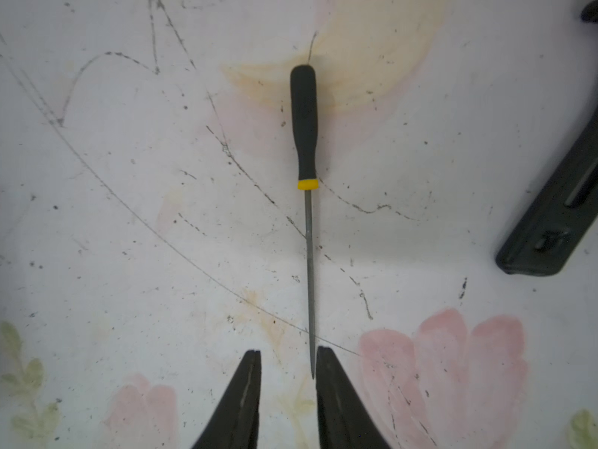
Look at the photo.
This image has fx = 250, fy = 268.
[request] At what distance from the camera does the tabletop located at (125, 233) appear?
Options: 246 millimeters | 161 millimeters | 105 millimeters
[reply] 161 millimeters
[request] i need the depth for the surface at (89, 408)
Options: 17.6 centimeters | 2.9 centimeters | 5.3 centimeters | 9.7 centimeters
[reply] 17.6 centimeters
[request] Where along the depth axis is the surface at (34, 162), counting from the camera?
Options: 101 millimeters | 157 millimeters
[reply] 157 millimeters
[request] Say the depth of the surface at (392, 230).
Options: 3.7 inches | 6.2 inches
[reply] 6.2 inches
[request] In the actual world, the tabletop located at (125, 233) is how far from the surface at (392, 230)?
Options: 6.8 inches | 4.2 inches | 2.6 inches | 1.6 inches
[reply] 6.8 inches
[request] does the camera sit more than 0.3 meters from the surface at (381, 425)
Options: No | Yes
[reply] No
